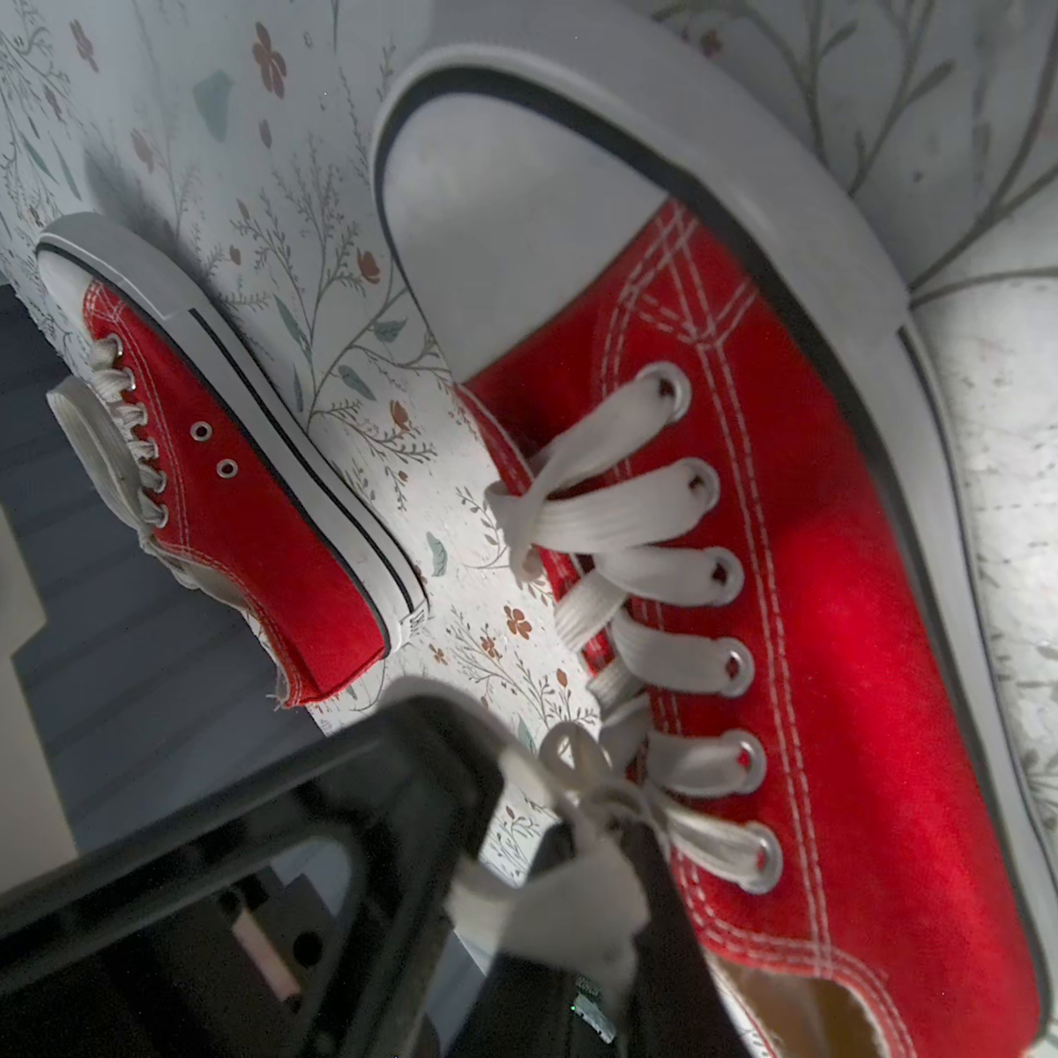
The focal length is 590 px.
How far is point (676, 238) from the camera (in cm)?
9.2
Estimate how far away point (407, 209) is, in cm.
11.2
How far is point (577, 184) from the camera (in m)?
0.094
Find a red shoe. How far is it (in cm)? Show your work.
Location: (205, 468)
Opposite edges: (39, 246), (364, 670)
Size in pixels = √((364 - 39)² + (670 - 246)²) = 534 px
Actual size ≈ 23.3 cm
Depth = focal length × actual size / size in pixels = 590 × 23.3 / 534 = 25.7 cm
